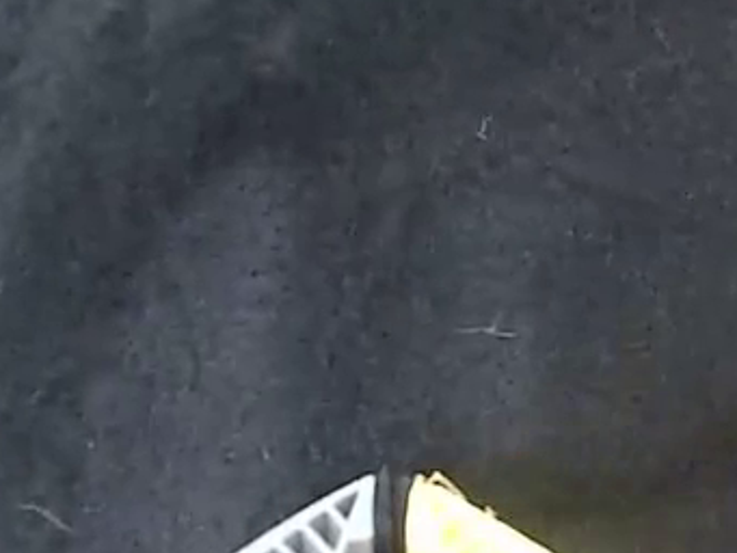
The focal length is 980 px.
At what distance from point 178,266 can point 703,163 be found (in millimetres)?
77

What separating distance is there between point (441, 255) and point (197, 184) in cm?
3.7

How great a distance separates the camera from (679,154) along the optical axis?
0.141 m

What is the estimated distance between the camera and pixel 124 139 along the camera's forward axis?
0.146 metres

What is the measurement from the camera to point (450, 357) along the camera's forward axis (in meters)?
0.132

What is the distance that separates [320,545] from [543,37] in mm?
81

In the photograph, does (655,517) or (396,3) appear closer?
(655,517)

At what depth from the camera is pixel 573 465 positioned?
0.128 m

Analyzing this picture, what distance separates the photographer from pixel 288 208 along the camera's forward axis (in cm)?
14.3

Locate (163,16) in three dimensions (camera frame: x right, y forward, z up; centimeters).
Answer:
(-3.0, 14.9, 3.8)

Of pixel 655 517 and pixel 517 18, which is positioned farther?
pixel 517 18

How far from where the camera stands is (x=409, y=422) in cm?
13.0

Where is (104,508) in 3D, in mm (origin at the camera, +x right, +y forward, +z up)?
(-35, 131, -31)

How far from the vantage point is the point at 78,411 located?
0.136m

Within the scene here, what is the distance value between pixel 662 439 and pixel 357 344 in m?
0.043

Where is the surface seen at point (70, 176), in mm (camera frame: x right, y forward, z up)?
(-42, 144, 14)

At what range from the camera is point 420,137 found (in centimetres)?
14.4

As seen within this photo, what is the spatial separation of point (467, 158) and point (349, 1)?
0.096 feet

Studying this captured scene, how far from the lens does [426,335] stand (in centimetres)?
13.4

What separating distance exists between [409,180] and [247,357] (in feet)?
0.114
